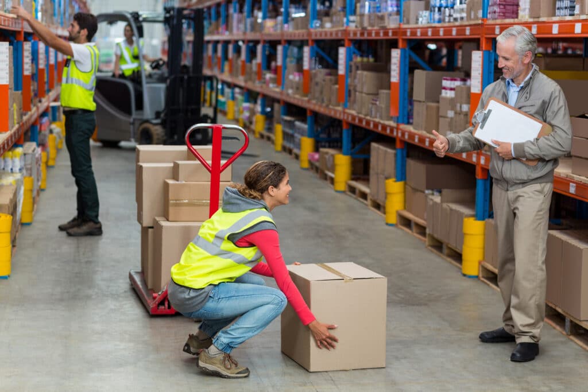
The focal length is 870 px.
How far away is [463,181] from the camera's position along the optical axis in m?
8.20

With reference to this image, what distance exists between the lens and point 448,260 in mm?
7441

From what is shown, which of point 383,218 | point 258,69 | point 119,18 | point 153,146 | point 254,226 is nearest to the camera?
point 254,226

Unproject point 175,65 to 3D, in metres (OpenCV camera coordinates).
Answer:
(-1.92, -2.11, 13.98)

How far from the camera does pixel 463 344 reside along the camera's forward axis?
521 cm

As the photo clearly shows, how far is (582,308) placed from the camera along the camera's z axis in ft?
16.8

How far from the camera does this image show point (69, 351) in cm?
493

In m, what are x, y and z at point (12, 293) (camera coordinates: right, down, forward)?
(-1.99, 0.69, 6.12)

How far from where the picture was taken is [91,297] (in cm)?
611

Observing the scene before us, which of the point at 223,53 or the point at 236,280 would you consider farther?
the point at 223,53

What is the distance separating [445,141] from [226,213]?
4.68ft

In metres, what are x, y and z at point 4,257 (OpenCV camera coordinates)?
(-2.15, 0.46, 6.44)

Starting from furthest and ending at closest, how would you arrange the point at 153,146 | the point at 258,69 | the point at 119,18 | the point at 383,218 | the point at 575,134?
1. the point at 258,69
2. the point at 119,18
3. the point at 383,218
4. the point at 153,146
5. the point at 575,134

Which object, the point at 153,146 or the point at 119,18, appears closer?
the point at 153,146

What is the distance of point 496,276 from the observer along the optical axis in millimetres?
6809

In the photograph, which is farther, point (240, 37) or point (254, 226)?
point (240, 37)

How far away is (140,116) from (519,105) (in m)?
10.6

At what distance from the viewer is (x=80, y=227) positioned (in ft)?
26.8

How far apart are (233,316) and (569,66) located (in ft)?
13.3

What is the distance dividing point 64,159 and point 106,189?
306cm

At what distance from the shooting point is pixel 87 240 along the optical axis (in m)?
7.96

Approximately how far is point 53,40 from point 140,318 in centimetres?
291

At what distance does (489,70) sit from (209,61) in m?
21.4
